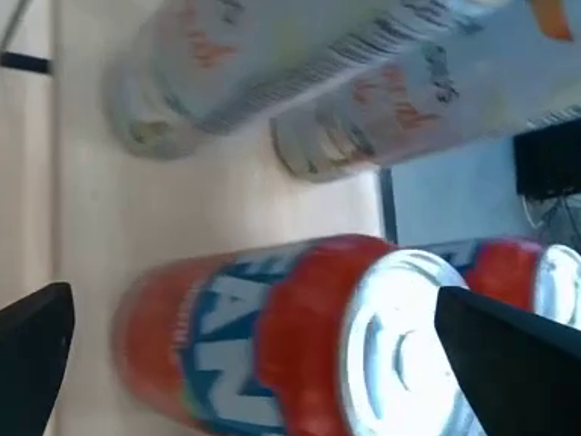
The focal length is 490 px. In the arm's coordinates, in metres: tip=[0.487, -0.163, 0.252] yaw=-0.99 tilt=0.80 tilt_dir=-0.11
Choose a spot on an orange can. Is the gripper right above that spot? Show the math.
Orange can: pixel (256, 348)
Where the gripper would land: (233, 304)
Error right in the image ≈ 0.003 m
Error up in the image ≈ -0.010 m
Image right, in the arm's axes = (cos(yaw), sin(yaw)) = (cos(-0.99), sin(-0.99)) = (0.549, -0.836)
Image up, in the arm's axes = (-sin(yaw), cos(yaw)) = (0.836, 0.549)
Move = error right · image right + error up · image up = 0.003 · (0.549, -0.836) + (-0.010) · (0.836, 0.549) = (-0.007, -0.008) m
Target = tip + move = (0.487, -0.163) + (-0.007, -0.008) = (0.480, -0.171) m
Length of the move = √((-0.007)² + (-0.008)²) = 0.011 m
Lined up (within 0.02 m)? 0.011 < 0.02, so yes
